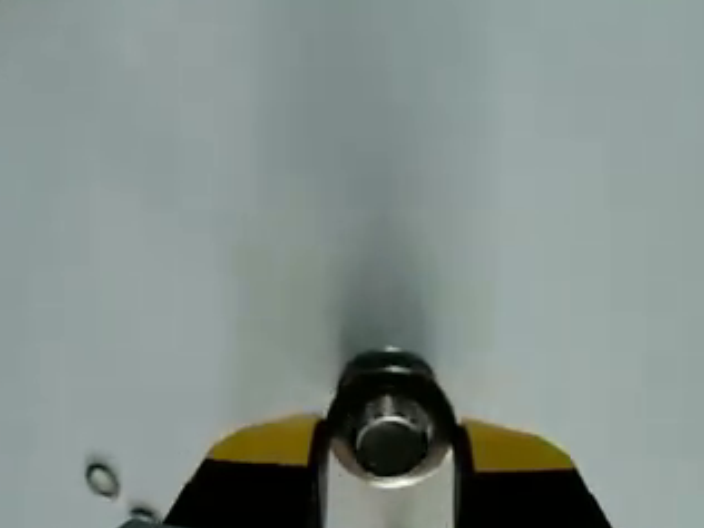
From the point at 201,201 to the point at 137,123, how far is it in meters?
0.050

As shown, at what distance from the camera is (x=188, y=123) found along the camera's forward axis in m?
0.184

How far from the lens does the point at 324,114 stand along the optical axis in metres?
0.181

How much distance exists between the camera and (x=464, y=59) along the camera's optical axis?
179 millimetres

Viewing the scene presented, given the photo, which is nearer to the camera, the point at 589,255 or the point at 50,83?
the point at 589,255

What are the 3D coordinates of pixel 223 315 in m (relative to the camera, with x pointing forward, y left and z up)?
(0.179, 0.050, -0.020)

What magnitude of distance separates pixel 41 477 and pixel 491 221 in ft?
0.793

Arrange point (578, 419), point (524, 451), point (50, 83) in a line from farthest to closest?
point (50, 83) > point (578, 419) > point (524, 451)

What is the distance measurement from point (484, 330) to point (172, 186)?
0.447ft

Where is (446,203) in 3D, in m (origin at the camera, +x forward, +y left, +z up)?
(0.176, -0.036, 0.023)

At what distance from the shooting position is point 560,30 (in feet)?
0.581

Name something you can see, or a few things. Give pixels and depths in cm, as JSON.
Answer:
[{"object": "large bolt", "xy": [388, 433], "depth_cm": 11.8}]

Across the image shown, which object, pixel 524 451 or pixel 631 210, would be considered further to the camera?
pixel 631 210

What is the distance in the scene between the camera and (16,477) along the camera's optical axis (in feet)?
0.594

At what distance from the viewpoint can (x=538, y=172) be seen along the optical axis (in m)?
0.174

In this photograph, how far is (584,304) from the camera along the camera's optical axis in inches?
6.71

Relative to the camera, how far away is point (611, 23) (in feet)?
0.577

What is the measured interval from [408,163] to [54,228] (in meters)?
0.160
